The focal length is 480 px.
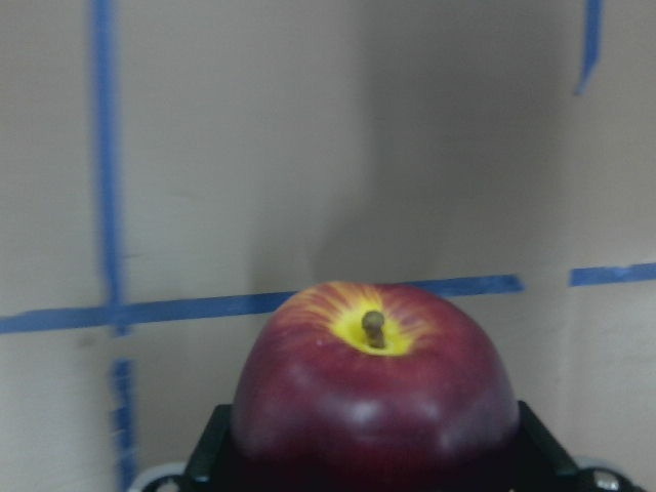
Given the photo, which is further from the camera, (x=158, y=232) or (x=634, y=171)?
(x=634, y=171)

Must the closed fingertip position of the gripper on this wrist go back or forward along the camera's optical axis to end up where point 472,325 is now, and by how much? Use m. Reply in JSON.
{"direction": "forward", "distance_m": 0.039}

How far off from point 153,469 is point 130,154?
0.16m

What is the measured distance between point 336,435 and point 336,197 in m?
0.13

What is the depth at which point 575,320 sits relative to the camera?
0.27 metres

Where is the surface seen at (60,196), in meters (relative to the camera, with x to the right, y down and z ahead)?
(-0.124, -0.024, 0.218)

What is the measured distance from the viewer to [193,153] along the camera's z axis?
0.741 ft

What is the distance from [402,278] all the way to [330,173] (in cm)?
6.6

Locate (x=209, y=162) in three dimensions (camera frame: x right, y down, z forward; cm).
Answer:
(-5.8, -4.1, 22.8)

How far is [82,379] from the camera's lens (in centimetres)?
22.9

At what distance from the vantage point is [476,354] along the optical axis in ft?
0.57

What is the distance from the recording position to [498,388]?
16.3 centimetres

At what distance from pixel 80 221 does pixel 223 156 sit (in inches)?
2.87

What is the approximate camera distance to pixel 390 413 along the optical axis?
0.456ft

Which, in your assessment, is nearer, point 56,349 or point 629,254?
point 56,349

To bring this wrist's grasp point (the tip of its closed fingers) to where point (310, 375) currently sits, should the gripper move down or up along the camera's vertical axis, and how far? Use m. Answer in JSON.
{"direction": "up", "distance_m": 0.018}

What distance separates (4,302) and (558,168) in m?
0.28

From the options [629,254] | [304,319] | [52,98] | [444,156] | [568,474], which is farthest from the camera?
[629,254]

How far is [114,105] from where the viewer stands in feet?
0.71

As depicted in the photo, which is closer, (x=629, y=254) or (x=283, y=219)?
(x=283, y=219)

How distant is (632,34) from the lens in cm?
25.5

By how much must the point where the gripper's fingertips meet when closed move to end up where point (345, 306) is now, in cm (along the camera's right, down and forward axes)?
(-0.7, -3.5, 2.2)

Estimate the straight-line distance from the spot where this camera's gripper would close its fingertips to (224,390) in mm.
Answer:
106

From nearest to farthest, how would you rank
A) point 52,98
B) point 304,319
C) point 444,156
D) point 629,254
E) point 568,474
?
1. point 568,474
2. point 304,319
3. point 52,98
4. point 444,156
5. point 629,254

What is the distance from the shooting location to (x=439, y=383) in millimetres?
145

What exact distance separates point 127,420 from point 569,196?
0.26m

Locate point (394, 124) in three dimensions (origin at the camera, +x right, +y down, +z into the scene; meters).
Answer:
(0.032, -0.062, 0.240)
